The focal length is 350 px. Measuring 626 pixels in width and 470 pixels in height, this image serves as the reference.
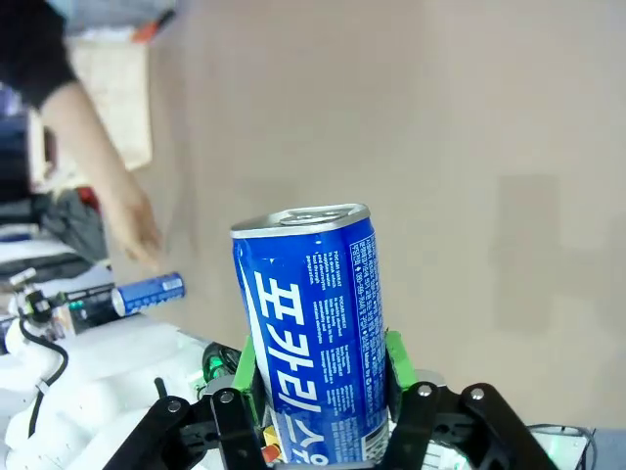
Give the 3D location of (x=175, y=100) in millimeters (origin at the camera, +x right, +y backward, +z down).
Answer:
(-240, -569, -247)

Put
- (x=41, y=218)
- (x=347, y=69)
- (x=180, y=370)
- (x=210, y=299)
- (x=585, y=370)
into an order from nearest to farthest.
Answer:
(x=585, y=370) → (x=347, y=69) → (x=210, y=299) → (x=180, y=370) → (x=41, y=218)

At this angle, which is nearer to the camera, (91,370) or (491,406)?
(491,406)

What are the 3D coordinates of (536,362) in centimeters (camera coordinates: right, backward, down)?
(21.3, -28.6, 11.5)

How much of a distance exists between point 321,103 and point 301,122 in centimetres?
3.5

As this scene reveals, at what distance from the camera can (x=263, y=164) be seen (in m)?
0.459

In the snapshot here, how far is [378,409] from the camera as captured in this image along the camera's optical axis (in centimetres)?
11.7

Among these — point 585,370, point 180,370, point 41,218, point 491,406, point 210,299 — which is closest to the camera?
point 491,406

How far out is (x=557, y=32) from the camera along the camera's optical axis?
221mm

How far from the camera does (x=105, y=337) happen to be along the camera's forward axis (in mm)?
1366

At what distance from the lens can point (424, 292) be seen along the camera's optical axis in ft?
1.154

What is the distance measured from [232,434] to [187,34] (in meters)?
0.626

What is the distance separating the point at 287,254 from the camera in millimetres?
101

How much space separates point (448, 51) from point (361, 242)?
0.278 m

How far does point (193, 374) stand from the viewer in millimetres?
793

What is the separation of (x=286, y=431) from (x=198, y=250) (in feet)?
1.678

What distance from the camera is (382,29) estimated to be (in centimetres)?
32.3

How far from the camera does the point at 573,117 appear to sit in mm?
232

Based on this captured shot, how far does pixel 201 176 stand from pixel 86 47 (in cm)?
34.6

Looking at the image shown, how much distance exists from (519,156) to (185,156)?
0.500 m

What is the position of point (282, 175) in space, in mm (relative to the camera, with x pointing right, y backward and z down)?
(-38, -443, -82)

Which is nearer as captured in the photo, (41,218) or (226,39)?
(226,39)

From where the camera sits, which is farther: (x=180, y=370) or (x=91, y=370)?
(x=91, y=370)
